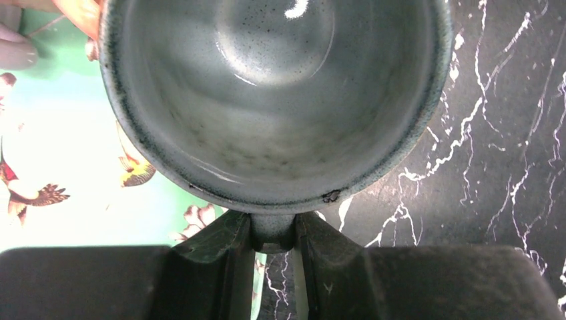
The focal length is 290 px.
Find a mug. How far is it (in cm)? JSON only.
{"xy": [315, 73], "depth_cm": 12.8}
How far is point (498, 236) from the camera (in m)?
0.236
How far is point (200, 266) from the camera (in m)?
0.048
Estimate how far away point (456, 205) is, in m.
0.231
